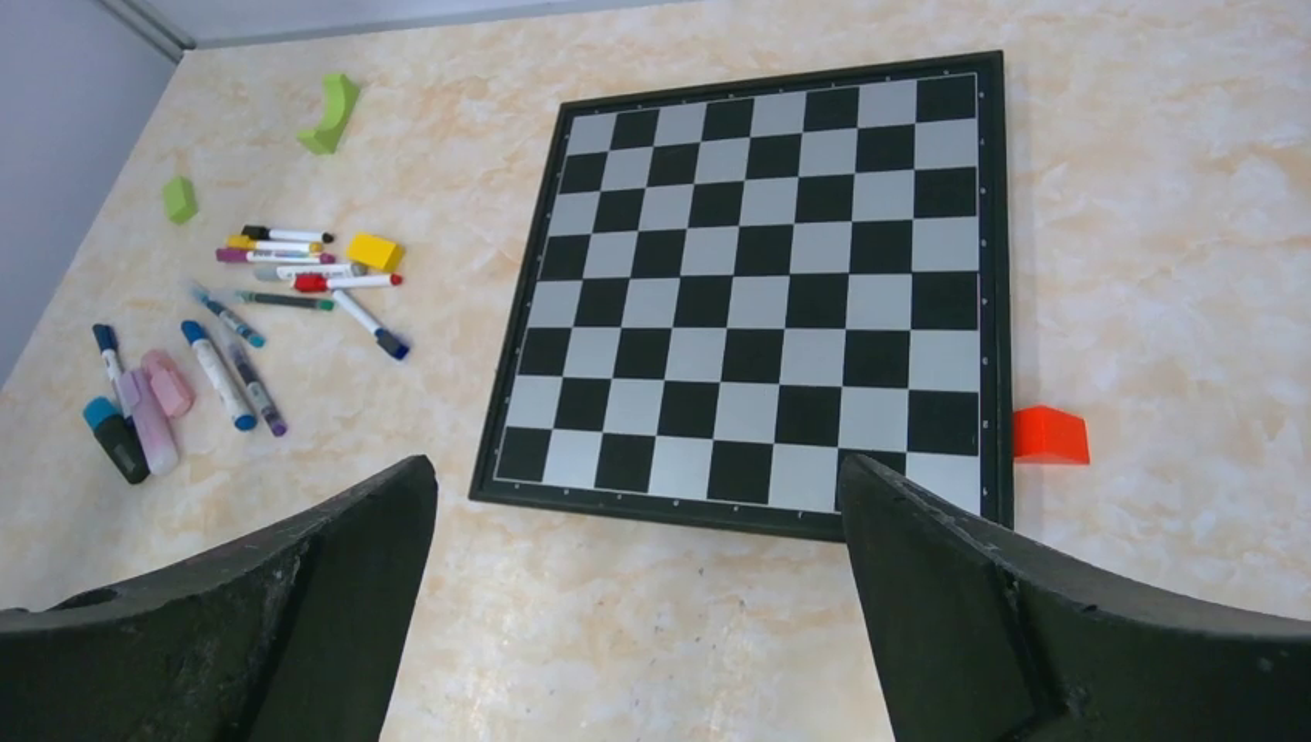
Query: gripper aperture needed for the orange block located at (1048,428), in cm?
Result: approximately 2.8 cm
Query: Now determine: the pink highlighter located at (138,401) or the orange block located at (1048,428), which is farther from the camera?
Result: the pink highlighter
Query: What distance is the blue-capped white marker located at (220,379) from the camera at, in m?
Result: approximately 0.565 m
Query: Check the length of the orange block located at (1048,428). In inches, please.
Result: approximately 1.5 in
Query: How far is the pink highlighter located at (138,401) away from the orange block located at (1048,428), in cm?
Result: approximately 69.9 cm
